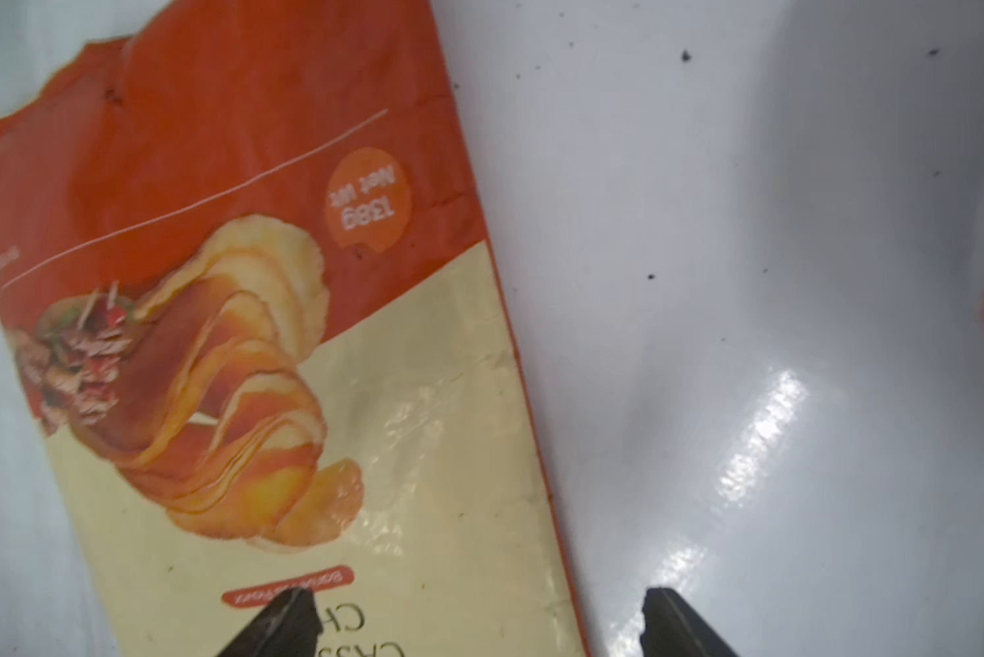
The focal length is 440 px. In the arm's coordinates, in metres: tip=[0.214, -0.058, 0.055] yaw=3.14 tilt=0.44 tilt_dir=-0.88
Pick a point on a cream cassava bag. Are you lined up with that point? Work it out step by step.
Cream cassava bag: pixel (308, 308)
Going straight down, the gripper lands at: (523, 514)
Gap right in the picture ≈ -0.066 m
Gap up in the picture ≈ 0.059 m
Picture right, in the arm's axes = (cos(yaw), sin(yaw)) = (cos(3.14), sin(3.14)) = (-1.000, 0.002)
Picture up, in the arm's axes = (-sin(yaw), cos(yaw)) = (-0.002, -1.000)
Move = gap right * picture right + gap up * picture up = -0.066 * (-1.000, 0.002) + 0.059 * (-0.002, -1.000) = (0.066, -0.059) m
New position = tip + move = (0.214, -0.058) + (0.066, -0.059) = (0.280, -0.117) m
Distance to move = sqrt(0.066^2 + (-0.059)^2) = 0.089 m
Lined up (within 0.02 m)? 0.089 >= 0.02, so no
